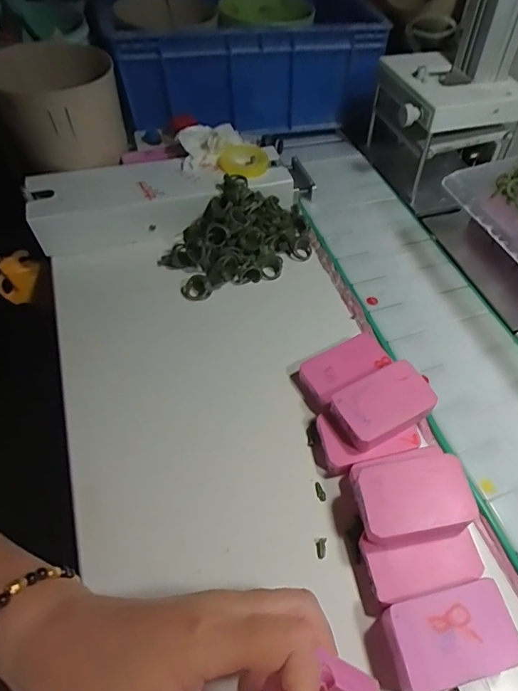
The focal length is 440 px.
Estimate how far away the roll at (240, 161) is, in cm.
47.4
